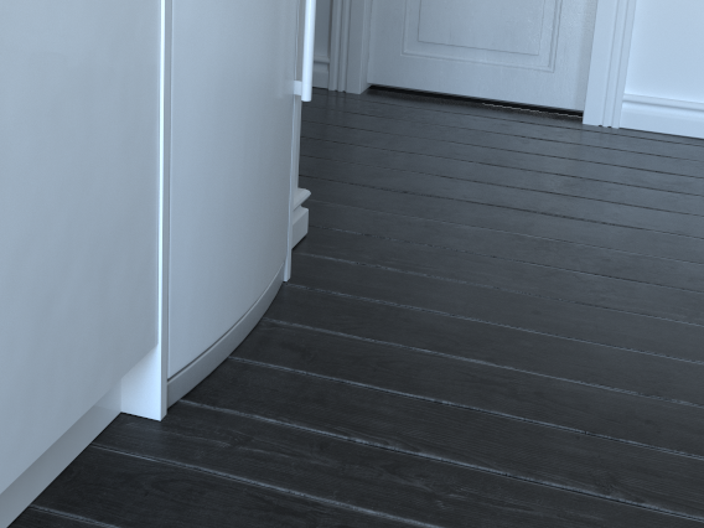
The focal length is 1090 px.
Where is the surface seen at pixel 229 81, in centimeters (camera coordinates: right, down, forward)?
(-21, -31, 183)

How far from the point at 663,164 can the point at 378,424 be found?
1801mm

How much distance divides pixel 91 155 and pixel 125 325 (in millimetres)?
316

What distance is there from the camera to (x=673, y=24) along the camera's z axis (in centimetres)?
353

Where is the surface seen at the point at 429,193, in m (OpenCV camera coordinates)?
(0.21, -0.19, 2.97)

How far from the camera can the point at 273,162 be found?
2118 millimetres

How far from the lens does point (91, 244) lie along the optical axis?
60.0 inches

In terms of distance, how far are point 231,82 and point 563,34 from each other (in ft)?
7.02

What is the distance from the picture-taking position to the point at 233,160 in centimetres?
191

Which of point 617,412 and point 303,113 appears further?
point 303,113

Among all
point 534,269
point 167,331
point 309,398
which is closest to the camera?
point 167,331

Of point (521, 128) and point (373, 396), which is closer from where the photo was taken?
point (373, 396)

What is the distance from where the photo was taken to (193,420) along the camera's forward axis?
73.7 inches

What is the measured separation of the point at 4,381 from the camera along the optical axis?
138 centimetres

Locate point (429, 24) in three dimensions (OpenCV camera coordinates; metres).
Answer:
(0.28, -0.85, 3.82)

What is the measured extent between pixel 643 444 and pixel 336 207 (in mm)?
1171

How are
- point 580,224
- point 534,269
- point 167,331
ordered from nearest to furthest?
1. point 167,331
2. point 534,269
3. point 580,224

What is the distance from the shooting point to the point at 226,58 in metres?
1.80

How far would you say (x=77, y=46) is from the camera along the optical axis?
1.38m

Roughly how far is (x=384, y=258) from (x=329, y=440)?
0.77 metres

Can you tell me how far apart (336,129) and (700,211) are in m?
1.16

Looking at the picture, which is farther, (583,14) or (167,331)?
(583,14)

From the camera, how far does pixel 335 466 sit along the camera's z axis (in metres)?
1.78
